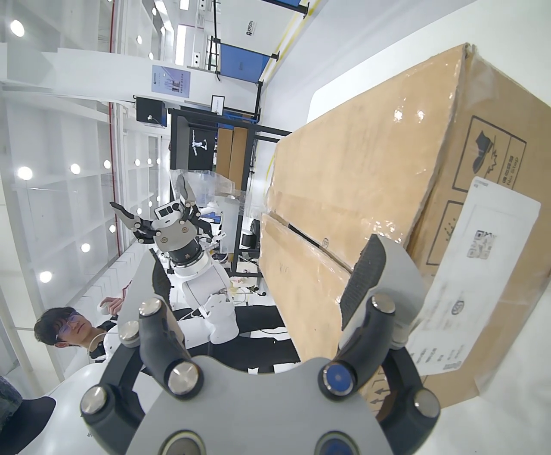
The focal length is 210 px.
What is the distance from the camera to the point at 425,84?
9.5 cm

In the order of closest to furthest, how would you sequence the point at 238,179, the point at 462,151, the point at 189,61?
the point at 462,151 < the point at 238,179 < the point at 189,61

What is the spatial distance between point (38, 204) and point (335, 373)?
4.824m

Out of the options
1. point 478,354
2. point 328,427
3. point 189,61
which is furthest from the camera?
point 189,61

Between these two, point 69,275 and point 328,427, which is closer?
point 328,427

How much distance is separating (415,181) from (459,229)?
3.6 centimetres

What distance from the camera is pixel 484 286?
0.124 meters

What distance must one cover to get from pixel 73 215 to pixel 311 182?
5.211 metres

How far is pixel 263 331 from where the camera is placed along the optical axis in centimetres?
101.7

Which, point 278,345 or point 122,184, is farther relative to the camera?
point 122,184

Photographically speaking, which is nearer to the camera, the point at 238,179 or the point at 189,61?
the point at 238,179

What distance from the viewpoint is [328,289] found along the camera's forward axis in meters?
0.166

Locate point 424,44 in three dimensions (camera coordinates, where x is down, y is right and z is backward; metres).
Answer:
(-0.254, 0.215, -0.268)

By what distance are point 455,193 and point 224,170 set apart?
0.923 metres

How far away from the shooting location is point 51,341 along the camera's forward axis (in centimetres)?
95.5

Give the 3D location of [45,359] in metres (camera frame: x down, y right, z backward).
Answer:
(1.873, -3.162, -2.696)

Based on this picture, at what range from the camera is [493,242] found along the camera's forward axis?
0.114 m

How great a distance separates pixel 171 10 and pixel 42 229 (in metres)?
5.047

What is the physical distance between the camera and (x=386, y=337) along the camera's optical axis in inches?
2.67

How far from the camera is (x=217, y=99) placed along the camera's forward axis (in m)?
3.307

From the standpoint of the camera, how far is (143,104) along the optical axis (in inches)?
129.19

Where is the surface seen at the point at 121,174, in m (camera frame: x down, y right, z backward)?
(-1.157, -3.395, -4.707)

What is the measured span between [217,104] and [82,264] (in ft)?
13.083
